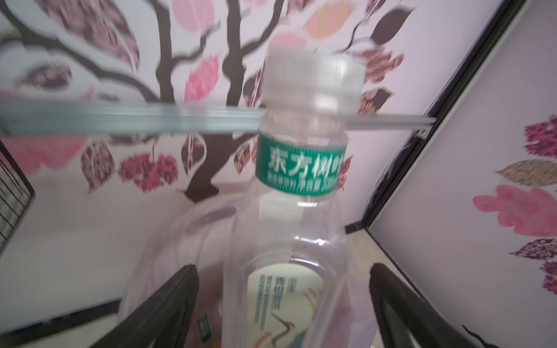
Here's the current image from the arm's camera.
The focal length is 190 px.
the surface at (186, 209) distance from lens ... 41.3 cm.
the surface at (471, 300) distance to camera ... 54.6 cm.
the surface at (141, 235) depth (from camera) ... 39.7 cm.
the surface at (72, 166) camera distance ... 27.8 cm.
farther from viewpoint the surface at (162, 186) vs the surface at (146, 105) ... The surface at (162, 186).
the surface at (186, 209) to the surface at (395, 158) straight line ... 66.0 cm.
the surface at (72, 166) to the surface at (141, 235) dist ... 17.9 cm.
